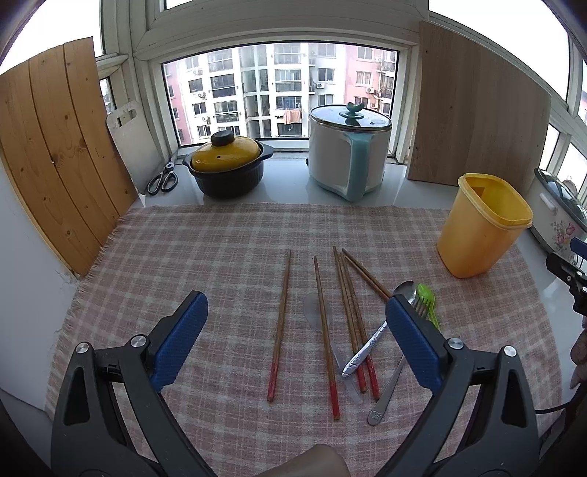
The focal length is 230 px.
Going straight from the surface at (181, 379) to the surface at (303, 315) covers 18.0 centimeters.
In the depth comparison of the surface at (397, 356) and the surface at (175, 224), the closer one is the surface at (397, 356).
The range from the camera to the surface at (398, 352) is 22.9 centimeters.
